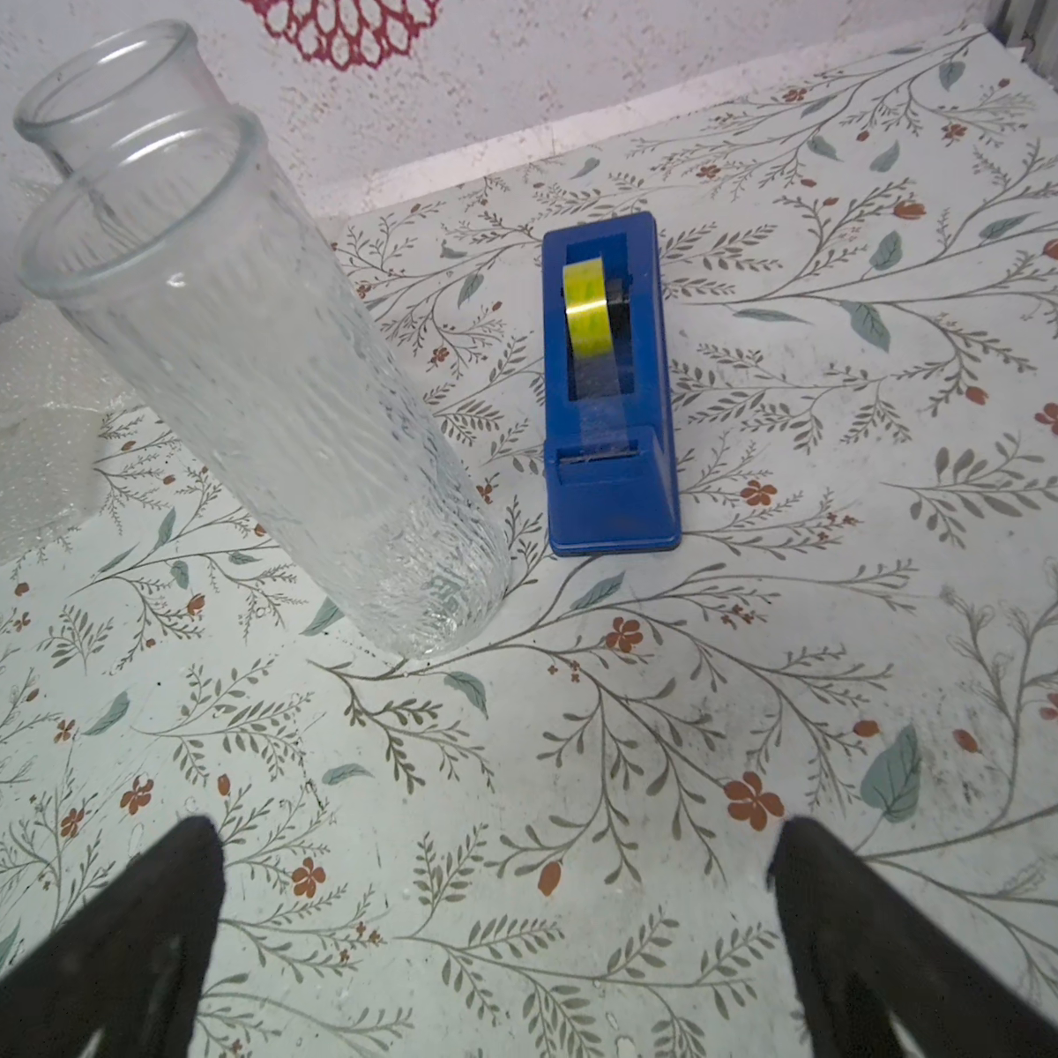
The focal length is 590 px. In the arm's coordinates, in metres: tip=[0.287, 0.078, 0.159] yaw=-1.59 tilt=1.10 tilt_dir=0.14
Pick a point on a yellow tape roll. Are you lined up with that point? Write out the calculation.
Yellow tape roll: pixel (586, 277)
Going straight down, the gripper lands at: (624, 915)
Gap right in the picture ~ 0.019 m, ignoring height (the point only appears left of the landing spot because of the viewpoint)
Gap up in the picture ~ 0.222 m
Picture right, in the arm's axes = (cos(yaw), sin(yaw)) = (cos(-1.59), sin(-1.59)) = (-0.019, -1.000)
Picture up, in the arm's axes = (-sin(yaw), cos(yaw)) = (1.000, -0.019)
Move = gap right * picture right + gap up * picture up = 0.019 * (-0.019, -1.000) + 0.222 * (1.000, -0.019) = (0.222, -0.023) m
New position = tip + move = (0.287, 0.078) + (0.222, -0.023) = (0.509, 0.055) m
Distance to move = sqrt(0.222**2 + (-0.023)**2) = 0.223 m
Lined up (within 0.02 m)? 0.223 >= 0.02, so no
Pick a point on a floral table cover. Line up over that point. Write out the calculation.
Floral table cover: pixel (986, 633)
Going straight down, the gripper lands at: (624, 915)
Gap right in the picture ~ 0.145 m
Gap up in the picture ~ 0.084 m
Picture right, in the arm's axes = (cos(yaw), sin(yaw)) = (cos(-1.59), sin(-1.59)) = (-0.019, -1.000)
Picture up, in the arm's axes = (-sin(yaw), cos(yaw)) = (1.000, -0.019)
Move = gap right * picture right + gap up * picture up = 0.145 * (-0.019, -1.000) + 0.084 * (1.000, -0.019) = (0.081, -0.147) m
New position = tip + move = (0.287, 0.078) + (0.081, -0.147) = (0.368, -0.069) m
Distance to move = sqrt(0.081**2 + (-0.147)**2) = 0.168 m
Lined up to begin with (within 0.02 m)? 0.168 >= 0.02, so no
